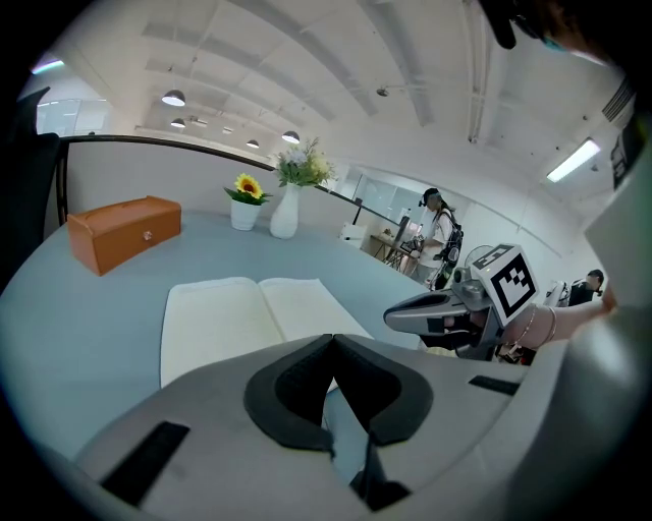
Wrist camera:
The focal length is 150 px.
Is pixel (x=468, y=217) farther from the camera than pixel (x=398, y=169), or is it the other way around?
pixel (x=398, y=169)
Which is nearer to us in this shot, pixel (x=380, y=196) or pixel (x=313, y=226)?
pixel (x=313, y=226)
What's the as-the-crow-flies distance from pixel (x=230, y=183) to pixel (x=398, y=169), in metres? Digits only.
3.60
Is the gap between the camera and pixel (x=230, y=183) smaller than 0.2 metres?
no
